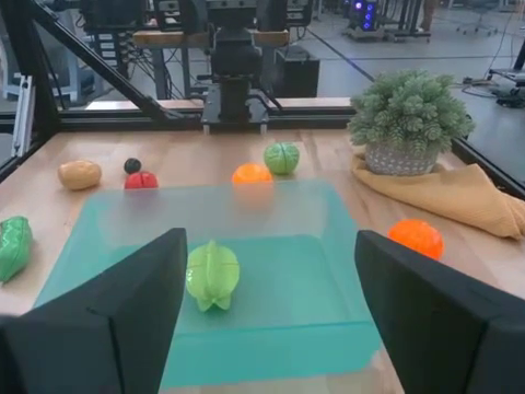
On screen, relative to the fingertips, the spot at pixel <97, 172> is higher.
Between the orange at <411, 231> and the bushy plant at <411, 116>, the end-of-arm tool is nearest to the orange.
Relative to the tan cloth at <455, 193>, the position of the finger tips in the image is lower.
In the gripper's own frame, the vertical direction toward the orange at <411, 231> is down.
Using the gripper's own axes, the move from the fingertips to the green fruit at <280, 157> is 5.0 cm to the right, 7.3 cm down and 39.9 cm forward.
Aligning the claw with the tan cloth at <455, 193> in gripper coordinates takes 25.6 cm to the right and 9.5 cm down.
